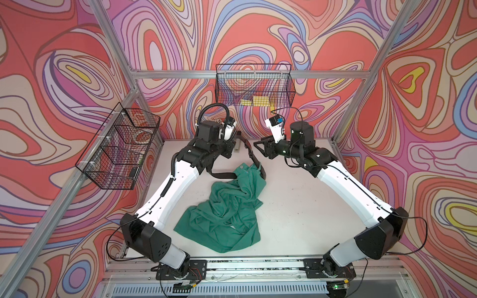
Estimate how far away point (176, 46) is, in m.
0.838
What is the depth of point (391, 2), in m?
0.722
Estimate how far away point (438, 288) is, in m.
0.625
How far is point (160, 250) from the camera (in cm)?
44.4
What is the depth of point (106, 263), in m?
0.756
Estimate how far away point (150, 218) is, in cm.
42.0
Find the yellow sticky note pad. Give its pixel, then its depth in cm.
(259, 102), 85.3 cm
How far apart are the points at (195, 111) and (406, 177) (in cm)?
107.3
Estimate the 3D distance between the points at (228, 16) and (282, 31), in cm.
24.2
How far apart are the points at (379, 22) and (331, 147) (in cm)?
67.2
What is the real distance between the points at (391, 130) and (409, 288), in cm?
64.3
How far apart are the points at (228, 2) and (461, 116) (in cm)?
89.1
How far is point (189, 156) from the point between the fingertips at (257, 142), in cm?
30.6
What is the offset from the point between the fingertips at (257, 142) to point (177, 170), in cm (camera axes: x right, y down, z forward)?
-24.0, 9.5, -23.9
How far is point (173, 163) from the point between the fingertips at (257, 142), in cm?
35.3
